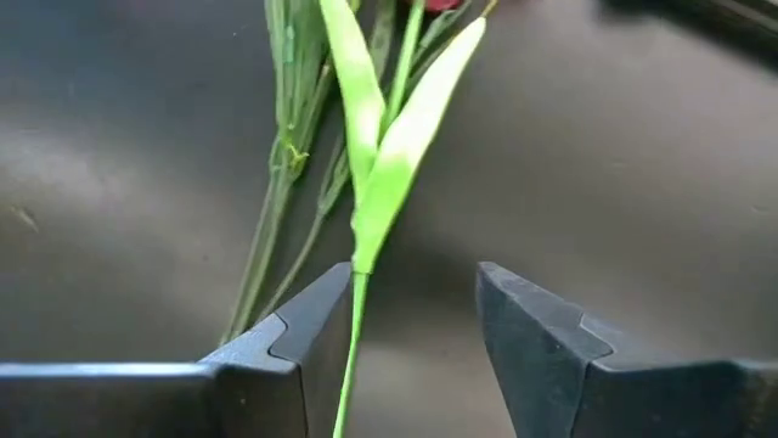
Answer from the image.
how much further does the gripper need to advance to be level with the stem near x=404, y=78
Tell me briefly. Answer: About 2.7 in along the axis.
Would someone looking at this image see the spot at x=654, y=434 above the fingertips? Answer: No.
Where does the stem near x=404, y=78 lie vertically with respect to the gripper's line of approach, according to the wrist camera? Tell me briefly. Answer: Estimate: 2.0 in up.
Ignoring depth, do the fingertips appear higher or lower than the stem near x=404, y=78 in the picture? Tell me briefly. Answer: The fingertips are lower in the picture.
